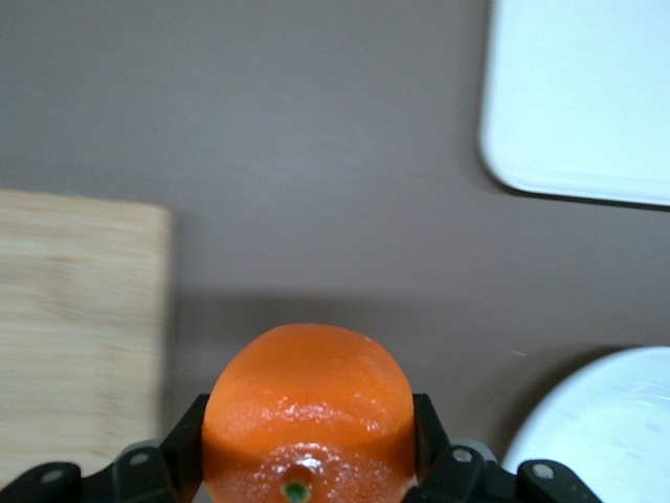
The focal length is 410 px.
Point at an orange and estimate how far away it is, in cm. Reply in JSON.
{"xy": [308, 421], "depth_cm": 11.6}
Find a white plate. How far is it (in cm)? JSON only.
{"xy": [601, 424], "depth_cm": 29.6}
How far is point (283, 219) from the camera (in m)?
0.260
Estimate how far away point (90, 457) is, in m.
0.241
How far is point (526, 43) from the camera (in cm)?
27.6
